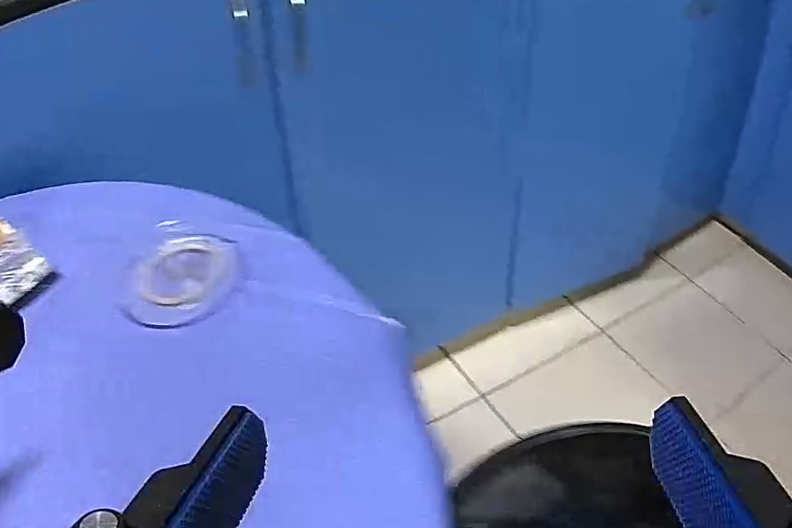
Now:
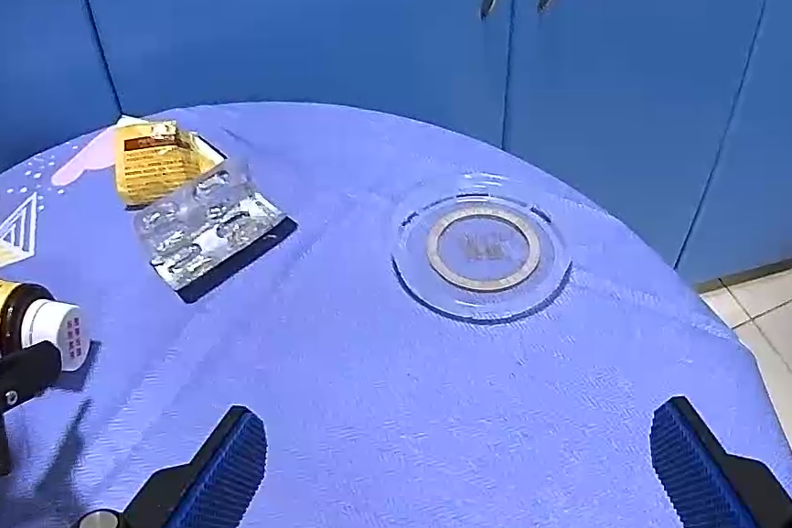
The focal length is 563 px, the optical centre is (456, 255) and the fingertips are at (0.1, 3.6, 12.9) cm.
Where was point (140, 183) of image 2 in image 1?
out of view
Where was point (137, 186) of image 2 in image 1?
out of view
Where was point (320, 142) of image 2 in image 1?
[88, 211]
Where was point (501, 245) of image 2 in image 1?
[197, 269]
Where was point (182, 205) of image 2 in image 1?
out of view
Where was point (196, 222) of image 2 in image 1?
out of view
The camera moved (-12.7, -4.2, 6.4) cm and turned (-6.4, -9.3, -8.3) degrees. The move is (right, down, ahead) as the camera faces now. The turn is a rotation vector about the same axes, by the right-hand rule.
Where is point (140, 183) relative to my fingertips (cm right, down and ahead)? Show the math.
Match in image 1: out of view, so can't triangulate
Depth by eye ≈ 28.3 cm
Right of the camera ≈ -18.0 cm
Down from the camera ≈ -4.1 cm
From the fingertips = (right, down, depth) - fingertips = (-18.0, -4.1, 28.3) - (0.1, 3.6, 12.9) = (-18.1, -7.7, 15.4) cm
Is that point where the fingertips would close? no
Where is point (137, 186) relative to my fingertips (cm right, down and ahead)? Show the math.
Match in image 1: out of view, so can't triangulate
Depth by eye ≈ 28.3 cm
Right of the camera ≈ -18.2 cm
Down from the camera ≈ -4.0 cm
From the fingertips = (right, down, depth) - fingertips = (-18.2, -4.0, 28.3) - (0.1, 3.6, 12.9) = (-18.3, -7.6, 15.4) cm
Is that point where the fingertips would close? no
